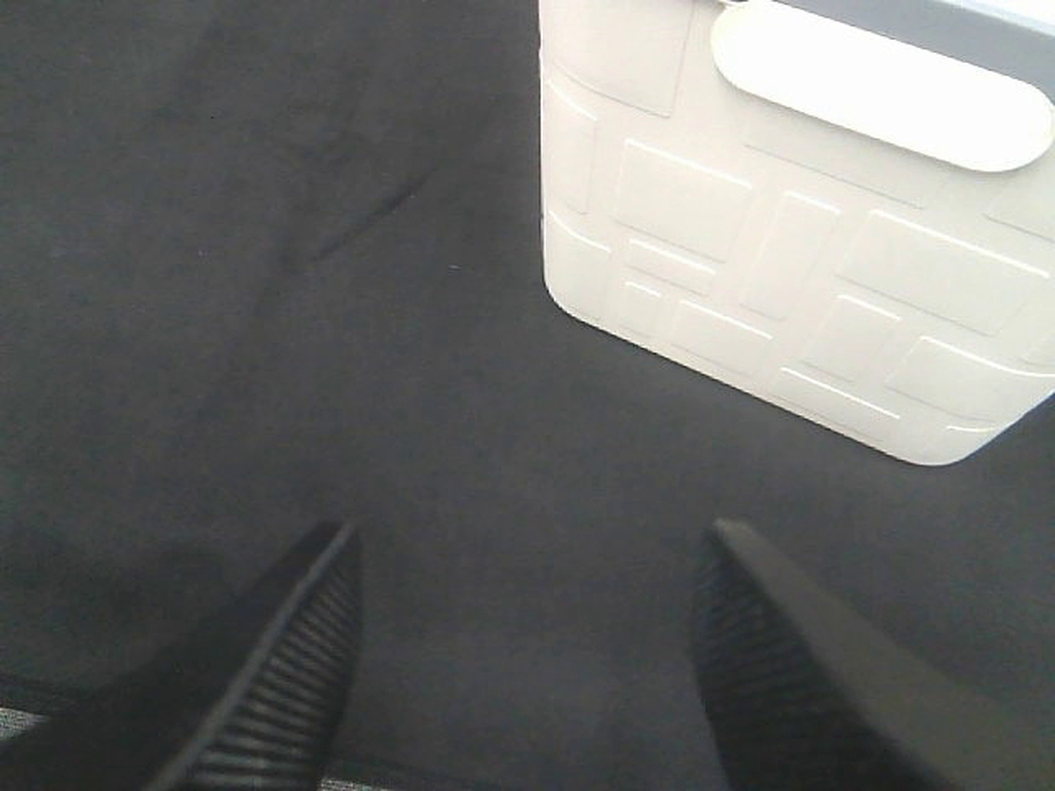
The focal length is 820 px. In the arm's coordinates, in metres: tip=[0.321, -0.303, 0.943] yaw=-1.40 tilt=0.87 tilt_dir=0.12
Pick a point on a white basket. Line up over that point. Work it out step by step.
White basket: pixel (792, 280)
Going straight down, the gripper lands at: (476, 729)
Gap right in the picture ≈ 0.106 m
Gap up in the picture ≈ 0.138 m
Picture right, in the arm's axes = (cos(yaw), sin(yaw)) = (cos(-1.40), sin(-1.40)) = (0.170, -0.985)
Picture up, in the arm's axes = (-sin(yaw), cos(yaw)) = (0.985, 0.170)
Move = gap right · picture right + gap up · picture up = 0.106 · (0.170, -0.985) + 0.138 · (0.985, 0.170) = (0.154, -0.081) m
Target = tip + move = (0.321, -0.303) + (0.154, -0.081) = (0.475, -0.384) m
Distance to move = √(0.154² + (-0.081)²) = 0.174 m
Lined up before the move (within 0.02 m)? 0.174 ≥ 0.02, so no
